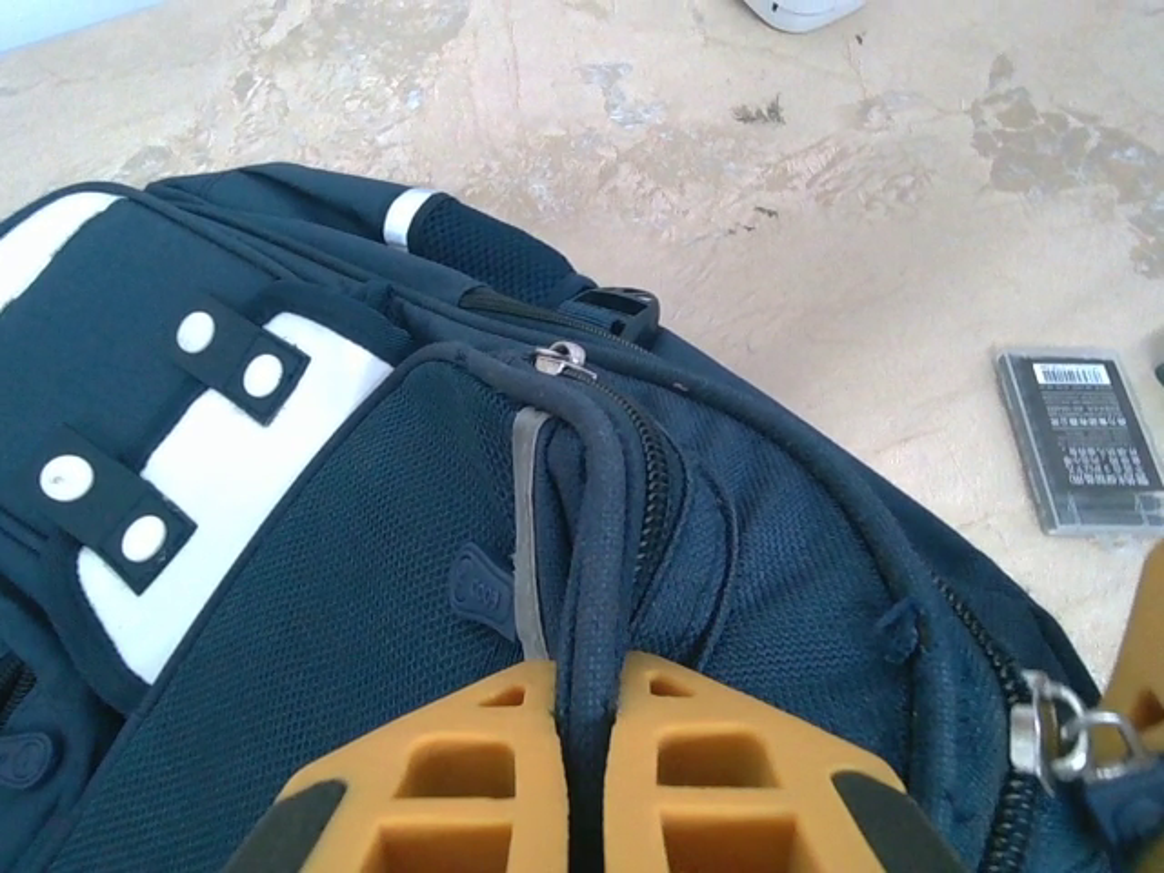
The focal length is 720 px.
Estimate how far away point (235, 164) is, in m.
0.377
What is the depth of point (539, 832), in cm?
5.5
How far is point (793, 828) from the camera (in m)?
0.057
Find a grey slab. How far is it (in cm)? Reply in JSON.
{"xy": [1084, 464], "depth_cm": 31.1}
